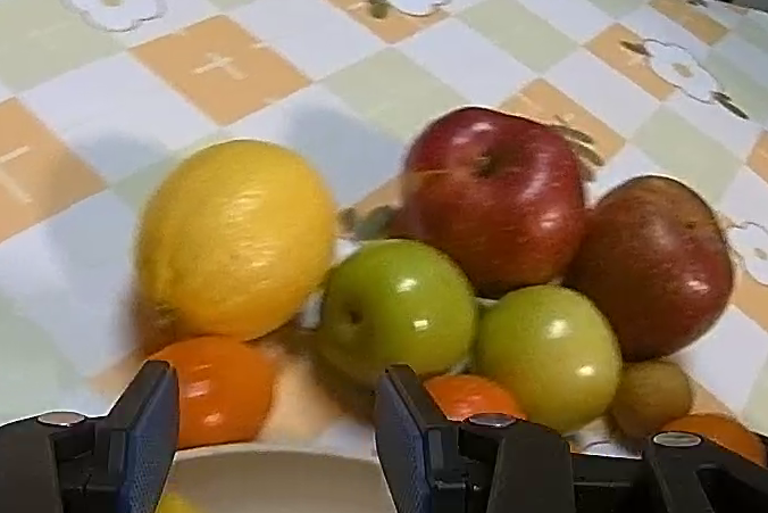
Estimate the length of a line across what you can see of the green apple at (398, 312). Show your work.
True size: about 4.6 cm
Edges: (320, 312), (477, 312)
Apparent size = 477 - 320 = 157 px
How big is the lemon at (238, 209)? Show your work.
True size: about 5.5 cm
Edges: (229, 336), (244, 140)
Apparent size = sqrt((244 - 229)^2 + (336 - 140)^2) = 197 px
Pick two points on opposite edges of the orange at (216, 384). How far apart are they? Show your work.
True size: about 2.8 cm
Edges: (210, 336), (223, 442)
Apparent size = sqrt((223 - 210)^2 + (442 - 336)^2) = 107 px
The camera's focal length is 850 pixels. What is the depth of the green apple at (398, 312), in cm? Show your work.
Depth = focal length * true size / apparent size = 850 * 4.6 / 157 = 24.9 cm
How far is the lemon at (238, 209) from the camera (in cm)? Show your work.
Depth = focal length * true size / apparent size = 850 * 5.5 / 197 = 23.7 cm
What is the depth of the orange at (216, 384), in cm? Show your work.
Depth = focal length * true size / apparent size = 850 * 2.8 / 107 = 22.2 cm
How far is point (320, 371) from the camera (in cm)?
25.8
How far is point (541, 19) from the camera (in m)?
0.452
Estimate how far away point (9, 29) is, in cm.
33.1
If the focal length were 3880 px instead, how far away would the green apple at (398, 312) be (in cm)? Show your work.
Depth = focal length * true size / apparent size = 3880 * 4.6 / 157 = 113.7 cm
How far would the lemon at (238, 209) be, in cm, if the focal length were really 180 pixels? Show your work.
Depth = focal length * true size / apparent size = 180 * 5.5 / 197 = 5.0 cm
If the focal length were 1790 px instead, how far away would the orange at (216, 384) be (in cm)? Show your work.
Depth = focal length * true size / apparent size = 1790 * 2.8 / 107 = 46.8 cm
